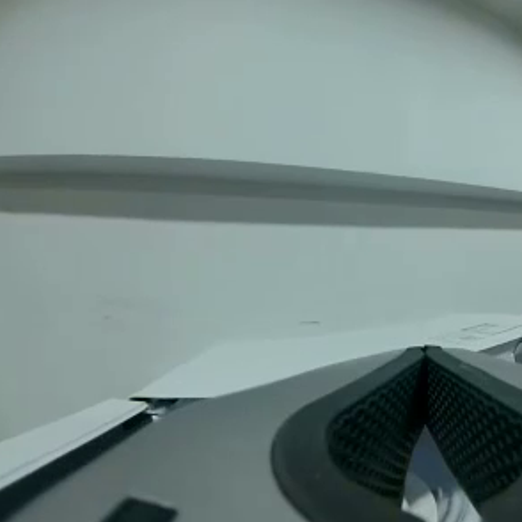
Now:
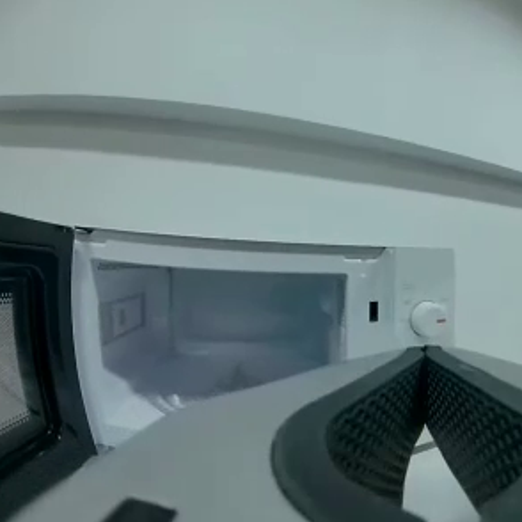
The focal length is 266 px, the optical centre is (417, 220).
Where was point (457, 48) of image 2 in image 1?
[467, 78]
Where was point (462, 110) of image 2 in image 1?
[483, 141]
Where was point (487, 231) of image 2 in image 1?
[519, 259]
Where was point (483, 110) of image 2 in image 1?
[502, 138]
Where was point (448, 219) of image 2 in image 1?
[482, 252]
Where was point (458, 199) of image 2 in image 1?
[489, 230]
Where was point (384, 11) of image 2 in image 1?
[394, 46]
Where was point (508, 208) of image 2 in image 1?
out of view
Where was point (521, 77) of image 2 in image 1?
out of view
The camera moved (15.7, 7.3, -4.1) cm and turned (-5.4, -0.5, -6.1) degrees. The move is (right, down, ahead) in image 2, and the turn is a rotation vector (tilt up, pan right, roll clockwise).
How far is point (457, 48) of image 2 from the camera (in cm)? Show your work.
Same point in image 1: (467, 78)
Lens distortion: too large to triangulate
Depth by eye ≈ 131.0 cm
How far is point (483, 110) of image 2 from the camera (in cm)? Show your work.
Same point in image 1: (502, 138)
Lens distortion: too large to triangulate
Depth by eye ≈ 131.6 cm
